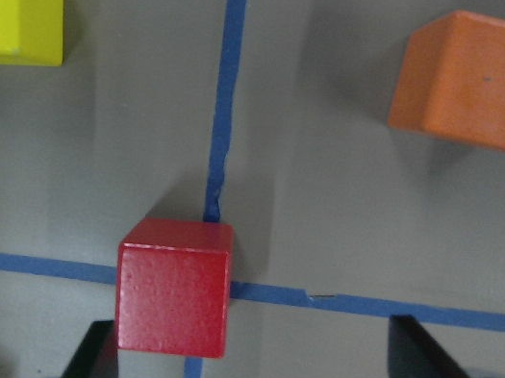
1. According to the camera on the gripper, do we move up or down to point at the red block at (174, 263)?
up
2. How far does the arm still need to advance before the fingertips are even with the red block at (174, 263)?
around 34 millimetres
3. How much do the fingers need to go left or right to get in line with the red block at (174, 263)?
30 millimetres to the left
